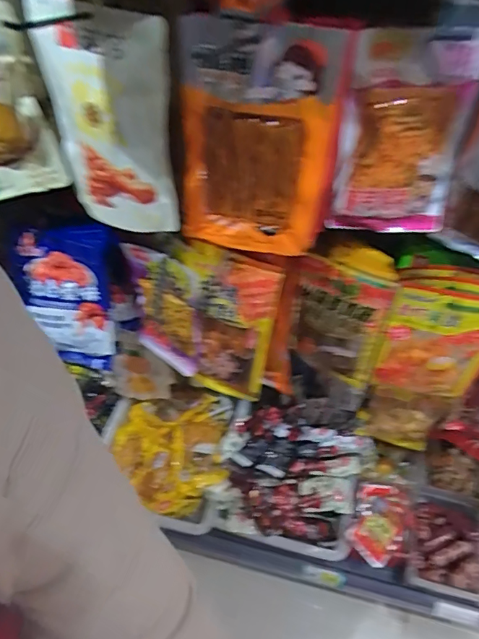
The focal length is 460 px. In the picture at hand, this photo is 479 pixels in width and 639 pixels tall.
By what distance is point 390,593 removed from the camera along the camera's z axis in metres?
1.025

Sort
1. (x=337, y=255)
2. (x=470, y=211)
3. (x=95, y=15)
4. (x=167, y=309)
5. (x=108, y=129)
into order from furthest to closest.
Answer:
(x=167, y=309), (x=337, y=255), (x=470, y=211), (x=108, y=129), (x=95, y=15)

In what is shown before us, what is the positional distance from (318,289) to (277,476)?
1.691ft

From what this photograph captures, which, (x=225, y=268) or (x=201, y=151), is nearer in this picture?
(x=201, y=151)

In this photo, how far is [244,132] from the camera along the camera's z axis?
528 mm

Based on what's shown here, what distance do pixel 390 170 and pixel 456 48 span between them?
0.470 feet

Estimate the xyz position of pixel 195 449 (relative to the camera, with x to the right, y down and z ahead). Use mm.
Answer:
(-105, 311, 1095)

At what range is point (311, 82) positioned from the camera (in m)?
0.493

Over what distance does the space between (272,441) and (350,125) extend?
783 millimetres

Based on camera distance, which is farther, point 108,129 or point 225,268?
point 225,268

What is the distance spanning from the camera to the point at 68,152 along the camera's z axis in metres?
0.627

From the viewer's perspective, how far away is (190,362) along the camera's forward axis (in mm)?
827

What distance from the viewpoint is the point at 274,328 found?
76.0 cm

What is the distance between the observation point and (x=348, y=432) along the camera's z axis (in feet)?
3.616

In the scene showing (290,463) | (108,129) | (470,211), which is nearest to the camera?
(108,129)

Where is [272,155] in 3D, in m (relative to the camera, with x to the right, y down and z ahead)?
(0.039, -0.191, 0.536)

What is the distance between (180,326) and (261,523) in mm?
505

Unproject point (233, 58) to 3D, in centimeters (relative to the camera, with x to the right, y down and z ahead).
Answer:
(-0.6, -28.2, 50.1)

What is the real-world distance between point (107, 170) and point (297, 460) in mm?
777

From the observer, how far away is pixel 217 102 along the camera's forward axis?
1.706ft

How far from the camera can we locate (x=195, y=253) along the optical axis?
707 millimetres

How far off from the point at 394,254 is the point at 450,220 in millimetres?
96

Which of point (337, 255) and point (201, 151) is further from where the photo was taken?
point (337, 255)
